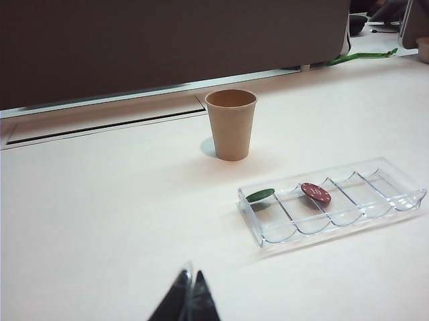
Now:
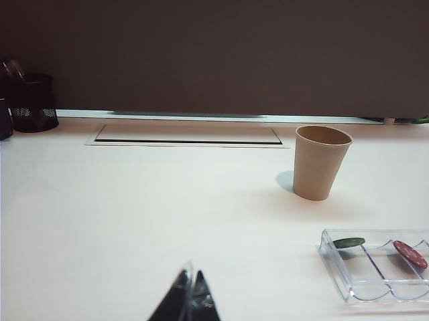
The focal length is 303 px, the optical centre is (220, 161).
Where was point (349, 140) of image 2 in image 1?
[254, 99]
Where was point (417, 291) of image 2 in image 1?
[321, 224]
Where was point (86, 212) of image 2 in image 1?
[6, 223]
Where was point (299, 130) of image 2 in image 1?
[208, 97]
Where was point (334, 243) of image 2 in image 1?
[247, 198]
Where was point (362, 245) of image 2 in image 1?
[274, 194]
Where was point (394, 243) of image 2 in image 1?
[301, 185]
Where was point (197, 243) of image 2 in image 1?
[124, 228]
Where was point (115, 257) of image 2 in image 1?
[42, 260]
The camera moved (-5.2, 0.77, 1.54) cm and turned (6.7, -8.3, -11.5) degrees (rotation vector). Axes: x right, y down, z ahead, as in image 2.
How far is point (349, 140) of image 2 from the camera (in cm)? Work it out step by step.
Match in image 1: (254, 99)
Lens distortion: small
With the camera's turn undone = (254, 99) rotated by (-6.7, 8.3, 11.5) degrees = (307, 146)
Disparity in x = 307 − 349 = -42 px
Pixels from centre = 307 − 220 = 87 px
Depth = (focal length × move right − pixels from centre × move ahead) ÷ disparity = (303 × (-5.2) − 87 × 1.54) ÷ (-42) = (-1575.6 − 133.98) ÷ (-42) = -1709.58 ÷ (-42) = 40.7 cm
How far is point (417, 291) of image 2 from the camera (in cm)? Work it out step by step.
Match in image 1: (321, 224)
Lens distortion: small
With the camera's turn undone = (321, 224) rotated by (-6.7, 8.3, 11.5) degrees = (357, 293)
Disparity in x = 357 − 417 = -60 px
Pixels from centre = 357 − 220 = 137 px
Depth = (focal length × move right − pixels from centre × move ahead) ÷ disparity = (303 × (-5.2) − 137 × 1.54) ÷ (-60) = (-1575.6 − 210.98) ÷ (-60) = -1786.58 ÷ (-60) = 29.8 cm
